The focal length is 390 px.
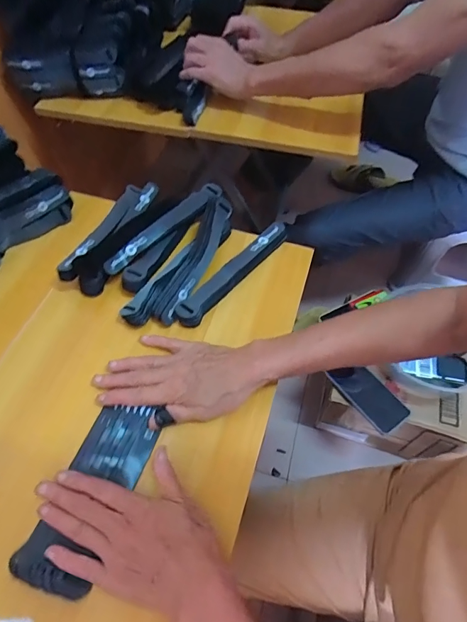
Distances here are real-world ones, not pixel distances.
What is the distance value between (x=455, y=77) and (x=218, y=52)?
446mm

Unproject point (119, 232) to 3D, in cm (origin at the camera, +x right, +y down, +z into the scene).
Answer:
(-14.9, -10.3, 51.5)

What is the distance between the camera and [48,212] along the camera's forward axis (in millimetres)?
534

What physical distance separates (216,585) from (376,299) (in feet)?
2.236

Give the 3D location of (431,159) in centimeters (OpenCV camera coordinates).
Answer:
(46.8, -36.1, 93.1)

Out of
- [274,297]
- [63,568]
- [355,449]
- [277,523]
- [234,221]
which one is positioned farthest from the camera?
[234,221]

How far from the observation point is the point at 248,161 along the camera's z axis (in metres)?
1.144

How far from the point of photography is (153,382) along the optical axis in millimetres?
400

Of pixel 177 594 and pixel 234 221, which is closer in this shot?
pixel 177 594

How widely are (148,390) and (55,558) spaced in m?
0.155

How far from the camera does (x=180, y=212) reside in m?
0.526

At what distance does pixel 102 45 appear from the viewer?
2.183ft

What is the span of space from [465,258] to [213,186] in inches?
38.84

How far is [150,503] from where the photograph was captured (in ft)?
1.098

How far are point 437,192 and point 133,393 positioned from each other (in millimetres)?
711

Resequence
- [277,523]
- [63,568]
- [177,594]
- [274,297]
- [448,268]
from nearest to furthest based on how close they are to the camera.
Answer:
[177,594]
[63,568]
[277,523]
[274,297]
[448,268]

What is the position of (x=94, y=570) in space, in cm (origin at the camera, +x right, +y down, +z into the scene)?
(-11.1, 20.7, 31.3)

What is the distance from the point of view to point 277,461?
2.842ft

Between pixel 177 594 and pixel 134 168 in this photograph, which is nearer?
pixel 177 594

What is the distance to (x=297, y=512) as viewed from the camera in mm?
463

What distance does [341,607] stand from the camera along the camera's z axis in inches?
17.07

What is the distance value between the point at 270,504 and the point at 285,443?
1.385ft

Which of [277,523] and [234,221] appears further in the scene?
[234,221]
